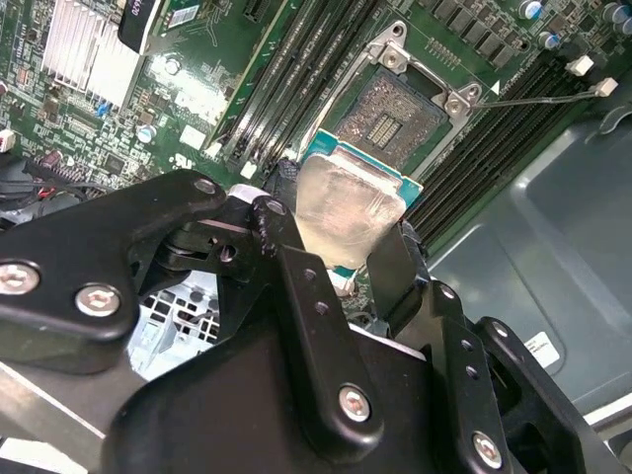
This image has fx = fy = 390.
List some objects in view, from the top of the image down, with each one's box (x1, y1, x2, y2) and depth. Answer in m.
- silver metal heatsink: [42, 0, 140, 108]; 0.207 m
- metal CPU socket: [335, 69, 447, 170]; 0.230 m

